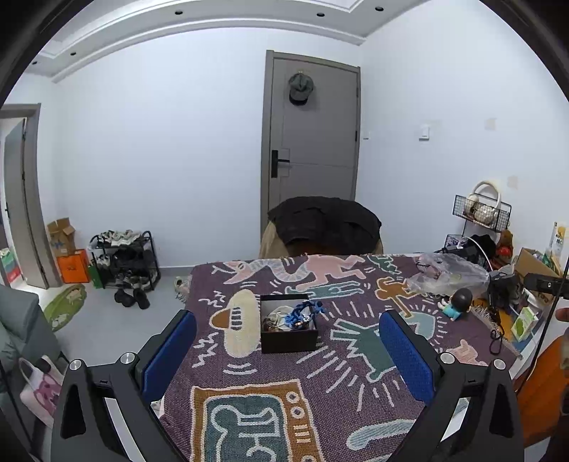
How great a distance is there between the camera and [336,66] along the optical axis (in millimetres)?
1449

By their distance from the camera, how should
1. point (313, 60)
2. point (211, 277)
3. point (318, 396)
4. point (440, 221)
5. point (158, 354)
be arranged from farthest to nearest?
point (313, 60)
point (440, 221)
point (211, 277)
point (318, 396)
point (158, 354)

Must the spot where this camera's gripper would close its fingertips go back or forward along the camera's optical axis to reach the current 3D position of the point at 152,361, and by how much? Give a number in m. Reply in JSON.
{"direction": "back", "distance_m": 0.063}

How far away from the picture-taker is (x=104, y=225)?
5.126 ft

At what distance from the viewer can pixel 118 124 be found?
1252 millimetres

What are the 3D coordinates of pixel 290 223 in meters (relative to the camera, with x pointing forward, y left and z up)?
(0.861, -0.014, 0.094)

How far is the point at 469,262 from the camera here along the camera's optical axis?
19.75 inches

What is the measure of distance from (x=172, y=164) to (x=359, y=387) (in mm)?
1882

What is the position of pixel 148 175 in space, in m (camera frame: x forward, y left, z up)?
(1.523, 1.172, 0.612)

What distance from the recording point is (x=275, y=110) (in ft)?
5.084

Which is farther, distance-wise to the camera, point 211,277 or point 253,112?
point 253,112

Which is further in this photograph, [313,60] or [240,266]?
[313,60]

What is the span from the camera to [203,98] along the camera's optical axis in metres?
1.385

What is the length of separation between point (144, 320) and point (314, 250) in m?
1.393

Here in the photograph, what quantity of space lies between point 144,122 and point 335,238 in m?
1.775

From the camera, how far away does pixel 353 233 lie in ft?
2.890

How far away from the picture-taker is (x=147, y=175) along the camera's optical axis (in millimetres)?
1519

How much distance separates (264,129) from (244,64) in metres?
0.638

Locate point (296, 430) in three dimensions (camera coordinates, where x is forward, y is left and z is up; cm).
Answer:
(23.6, -1.4, -26.6)

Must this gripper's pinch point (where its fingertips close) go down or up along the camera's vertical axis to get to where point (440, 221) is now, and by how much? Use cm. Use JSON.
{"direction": "up", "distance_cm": 17.9}

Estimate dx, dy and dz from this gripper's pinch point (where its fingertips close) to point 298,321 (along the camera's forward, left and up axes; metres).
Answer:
(0.266, -0.024, -0.105)

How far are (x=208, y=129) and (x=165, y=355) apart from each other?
1840 mm

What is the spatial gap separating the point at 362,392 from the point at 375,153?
1.746 meters

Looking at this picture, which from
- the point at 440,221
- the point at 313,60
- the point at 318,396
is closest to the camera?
the point at 318,396

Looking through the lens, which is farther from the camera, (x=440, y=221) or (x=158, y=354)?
(x=440, y=221)

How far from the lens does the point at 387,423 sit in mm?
229

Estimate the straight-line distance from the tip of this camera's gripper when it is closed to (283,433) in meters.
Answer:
0.254
